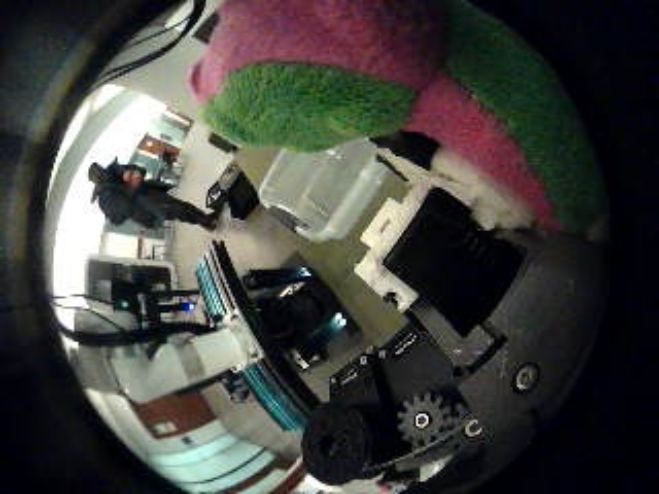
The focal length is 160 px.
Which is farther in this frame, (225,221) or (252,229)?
(225,221)

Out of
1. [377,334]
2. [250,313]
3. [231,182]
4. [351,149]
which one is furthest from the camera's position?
[231,182]

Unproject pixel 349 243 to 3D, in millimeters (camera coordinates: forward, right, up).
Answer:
(531, 75, -4)

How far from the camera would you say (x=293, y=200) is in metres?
0.605

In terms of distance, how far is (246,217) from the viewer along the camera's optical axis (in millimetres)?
1500

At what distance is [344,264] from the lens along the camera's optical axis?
1.750ft

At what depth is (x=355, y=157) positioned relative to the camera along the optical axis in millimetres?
542

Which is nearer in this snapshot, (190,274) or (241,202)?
(241,202)

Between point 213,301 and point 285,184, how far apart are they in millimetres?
467

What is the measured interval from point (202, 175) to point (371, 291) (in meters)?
3.703

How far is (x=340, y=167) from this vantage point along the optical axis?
563mm

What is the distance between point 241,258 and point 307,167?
4.216ft

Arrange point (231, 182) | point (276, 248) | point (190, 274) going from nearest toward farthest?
point (276, 248) < point (231, 182) < point (190, 274)

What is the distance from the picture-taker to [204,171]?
8.119 feet

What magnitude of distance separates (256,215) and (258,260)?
45.1 cm

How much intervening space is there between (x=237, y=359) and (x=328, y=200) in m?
0.564

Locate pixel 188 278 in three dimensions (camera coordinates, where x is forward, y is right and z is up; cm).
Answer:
(210.4, -244.0, -63.8)

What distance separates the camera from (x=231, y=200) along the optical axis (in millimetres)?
1499

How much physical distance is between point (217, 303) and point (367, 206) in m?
0.576

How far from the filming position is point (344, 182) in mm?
549

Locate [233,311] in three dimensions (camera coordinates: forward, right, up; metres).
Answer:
(0.337, -0.237, -0.176)

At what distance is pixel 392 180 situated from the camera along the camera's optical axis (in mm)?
487
